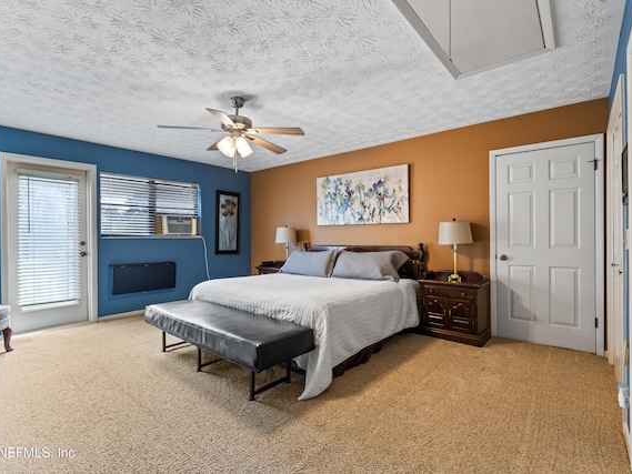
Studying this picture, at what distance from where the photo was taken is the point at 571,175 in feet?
10.9

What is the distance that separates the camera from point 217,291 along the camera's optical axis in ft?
10.9

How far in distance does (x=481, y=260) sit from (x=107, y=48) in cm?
399

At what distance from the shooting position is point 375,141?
453 cm

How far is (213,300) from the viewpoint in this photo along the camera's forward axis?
10.9 ft

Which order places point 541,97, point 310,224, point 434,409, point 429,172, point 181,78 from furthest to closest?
1. point 310,224
2. point 429,172
3. point 541,97
4. point 181,78
5. point 434,409

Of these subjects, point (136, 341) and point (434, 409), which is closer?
point (434, 409)

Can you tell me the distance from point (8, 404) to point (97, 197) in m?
2.89

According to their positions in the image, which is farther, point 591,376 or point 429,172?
point 429,172

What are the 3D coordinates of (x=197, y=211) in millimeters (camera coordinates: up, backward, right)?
(431, -5601, -2004)

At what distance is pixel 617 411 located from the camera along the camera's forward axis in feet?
7.20

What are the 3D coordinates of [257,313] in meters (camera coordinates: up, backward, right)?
(-0.67, -2.91, -0.51)

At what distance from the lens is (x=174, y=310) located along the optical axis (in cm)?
303

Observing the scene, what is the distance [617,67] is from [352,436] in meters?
3.07

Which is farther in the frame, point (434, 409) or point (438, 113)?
point (438, 113)

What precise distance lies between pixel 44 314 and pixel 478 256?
5266 millimetres

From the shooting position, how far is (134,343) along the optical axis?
3.54 m

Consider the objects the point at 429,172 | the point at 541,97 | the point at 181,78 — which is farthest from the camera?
the point at 429,172

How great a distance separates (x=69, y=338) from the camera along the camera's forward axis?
3730mm

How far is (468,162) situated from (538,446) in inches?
115

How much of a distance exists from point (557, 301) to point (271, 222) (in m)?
4.28

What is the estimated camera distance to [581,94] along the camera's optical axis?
10.2ft

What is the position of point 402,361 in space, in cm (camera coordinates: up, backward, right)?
(-114, -309, 79)
